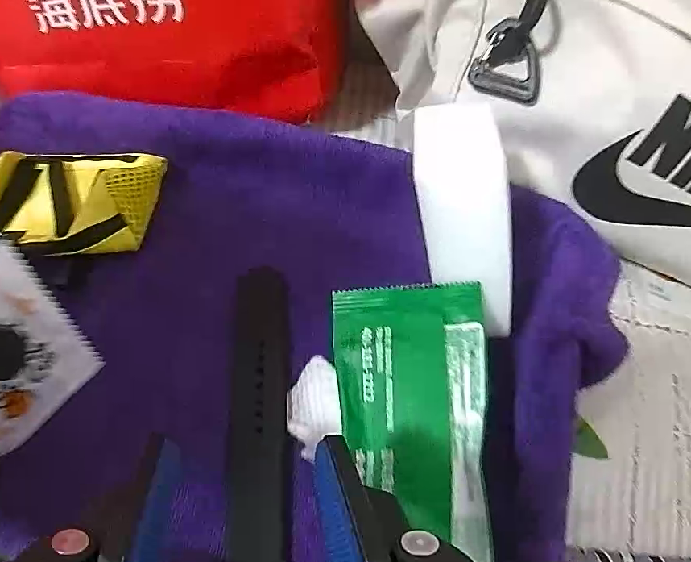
viewer distance to the white printed packet located at <45, 395> (metres): 0.151
camera depth of the green sachet located at <412, 388> (metres): 0.163
the beige Nike bag located at <638, 97> camera distance (metres): 0.185
